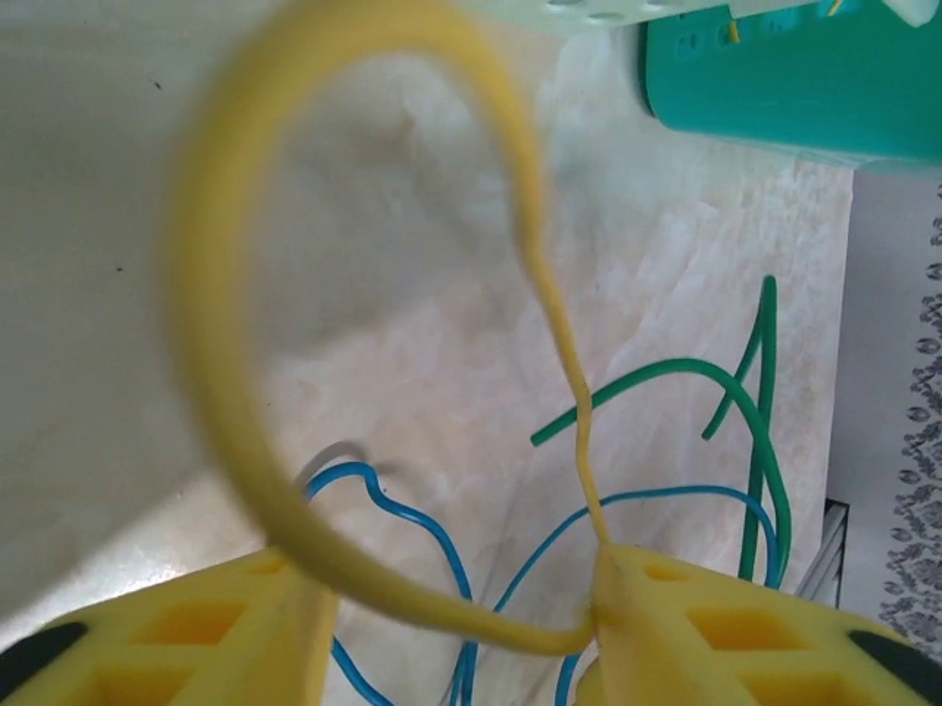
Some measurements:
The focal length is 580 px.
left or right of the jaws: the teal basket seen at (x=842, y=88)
Right

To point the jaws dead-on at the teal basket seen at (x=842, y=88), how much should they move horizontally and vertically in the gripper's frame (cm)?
Right by 9.2 centimetres, up by 7.0 centimetres

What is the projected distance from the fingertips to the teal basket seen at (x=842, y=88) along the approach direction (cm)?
~8.6 centimetres

